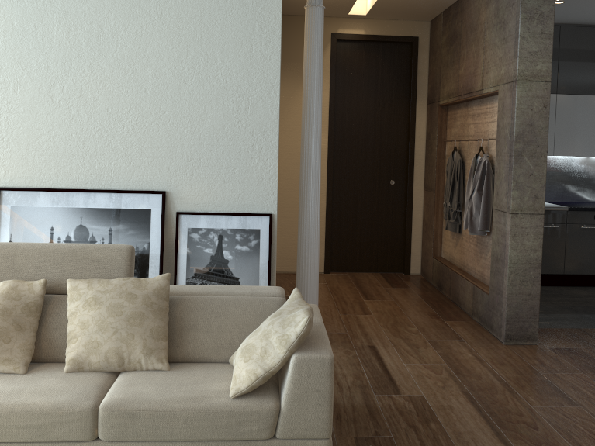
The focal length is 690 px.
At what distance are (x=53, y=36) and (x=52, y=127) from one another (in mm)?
648

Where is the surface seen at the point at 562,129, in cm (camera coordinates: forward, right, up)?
(786, 308, 109)

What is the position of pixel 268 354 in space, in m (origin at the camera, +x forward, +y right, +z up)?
(3.07, -0.13, -0.58)

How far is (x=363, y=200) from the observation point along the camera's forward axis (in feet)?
26.9

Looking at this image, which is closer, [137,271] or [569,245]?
[137,271]

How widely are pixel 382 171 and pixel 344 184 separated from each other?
482mm

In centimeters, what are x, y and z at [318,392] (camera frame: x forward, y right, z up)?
(301, 9, -73)

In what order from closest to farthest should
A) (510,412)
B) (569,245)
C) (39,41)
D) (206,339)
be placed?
1. (206,339)
2. (510,412)
3. (39,41)
4. (569,245)

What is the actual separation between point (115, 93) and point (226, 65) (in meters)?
0.82

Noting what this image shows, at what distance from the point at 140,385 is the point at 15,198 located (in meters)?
2.44

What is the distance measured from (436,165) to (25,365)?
5.25 metres

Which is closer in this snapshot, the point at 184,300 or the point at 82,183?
the point at 184,300

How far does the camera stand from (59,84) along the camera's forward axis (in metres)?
4.96

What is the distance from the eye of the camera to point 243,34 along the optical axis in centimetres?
498

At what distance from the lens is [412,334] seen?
5554 mm

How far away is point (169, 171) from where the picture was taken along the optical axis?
506 centimetres

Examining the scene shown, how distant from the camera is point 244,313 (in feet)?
11.7

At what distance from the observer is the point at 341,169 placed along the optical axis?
26.7 ft

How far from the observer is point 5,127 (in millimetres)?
4979

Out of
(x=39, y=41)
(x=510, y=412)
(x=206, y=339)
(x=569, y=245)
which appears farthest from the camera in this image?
(x=569, y=245)

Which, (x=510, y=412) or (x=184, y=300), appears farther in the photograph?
(x=510, y=412)

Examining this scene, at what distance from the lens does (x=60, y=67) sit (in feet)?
16.2

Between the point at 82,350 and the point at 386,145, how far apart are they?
17.8ft
